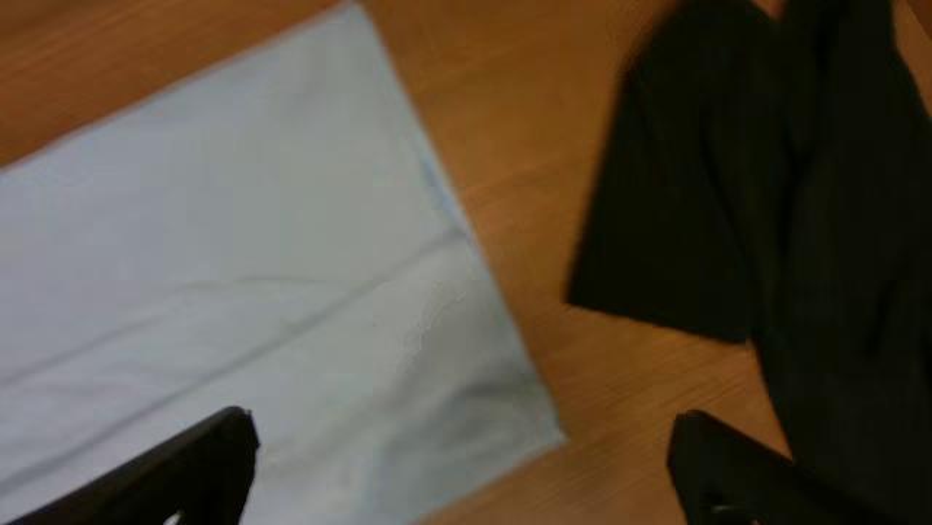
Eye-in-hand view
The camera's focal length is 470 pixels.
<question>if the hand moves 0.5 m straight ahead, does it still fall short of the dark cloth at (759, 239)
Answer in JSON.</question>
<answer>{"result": false}</answer>
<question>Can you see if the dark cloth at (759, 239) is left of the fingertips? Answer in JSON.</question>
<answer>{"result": false}</answer>
